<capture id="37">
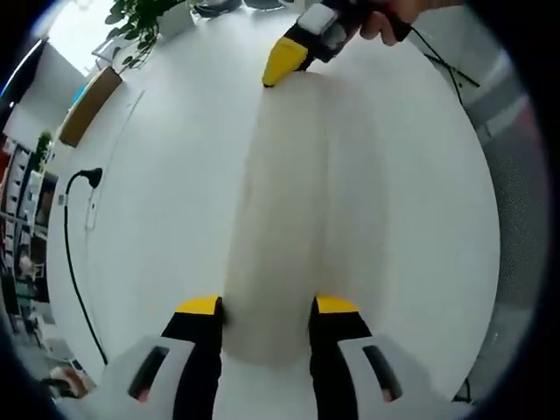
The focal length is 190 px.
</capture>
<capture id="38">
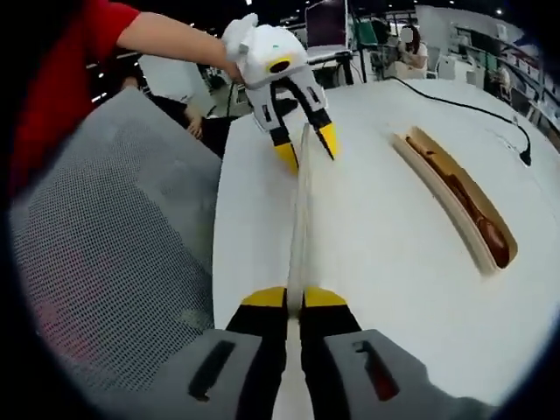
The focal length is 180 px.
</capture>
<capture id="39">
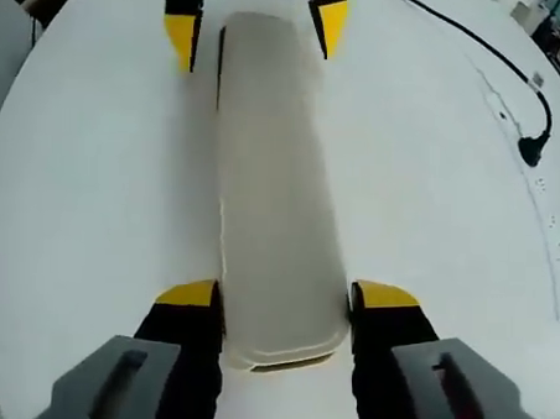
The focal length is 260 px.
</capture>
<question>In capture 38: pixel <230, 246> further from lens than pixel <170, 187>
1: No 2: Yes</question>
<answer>1</answer>
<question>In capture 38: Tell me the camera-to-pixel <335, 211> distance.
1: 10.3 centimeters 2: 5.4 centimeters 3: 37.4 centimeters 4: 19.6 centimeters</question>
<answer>4</answer>
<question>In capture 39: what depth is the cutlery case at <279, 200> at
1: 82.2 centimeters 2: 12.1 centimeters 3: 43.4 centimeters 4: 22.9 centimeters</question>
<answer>2</answer>
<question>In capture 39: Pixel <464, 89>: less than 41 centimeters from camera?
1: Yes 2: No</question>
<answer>1</answer>
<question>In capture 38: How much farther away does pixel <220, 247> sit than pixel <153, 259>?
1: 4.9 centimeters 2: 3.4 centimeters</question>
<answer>1</answer>
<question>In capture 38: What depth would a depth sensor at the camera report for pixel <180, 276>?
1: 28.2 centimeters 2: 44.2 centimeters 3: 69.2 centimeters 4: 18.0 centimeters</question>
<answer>4</answer>
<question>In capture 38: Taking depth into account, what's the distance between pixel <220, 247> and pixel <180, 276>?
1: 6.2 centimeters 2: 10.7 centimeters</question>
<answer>1</answer>
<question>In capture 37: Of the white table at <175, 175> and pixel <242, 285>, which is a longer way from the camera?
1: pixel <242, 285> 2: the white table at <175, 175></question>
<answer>2</answer>
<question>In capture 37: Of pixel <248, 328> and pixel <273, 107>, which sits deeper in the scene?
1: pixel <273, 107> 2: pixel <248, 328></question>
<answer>1</answer>
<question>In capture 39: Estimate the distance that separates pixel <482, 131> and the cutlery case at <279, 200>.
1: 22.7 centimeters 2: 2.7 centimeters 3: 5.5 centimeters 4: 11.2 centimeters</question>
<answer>1</answer>
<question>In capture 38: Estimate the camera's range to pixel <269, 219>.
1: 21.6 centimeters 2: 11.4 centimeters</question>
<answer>1</answer>
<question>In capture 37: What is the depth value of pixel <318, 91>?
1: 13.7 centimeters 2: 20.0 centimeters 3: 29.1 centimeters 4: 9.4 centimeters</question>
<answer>1</answer>
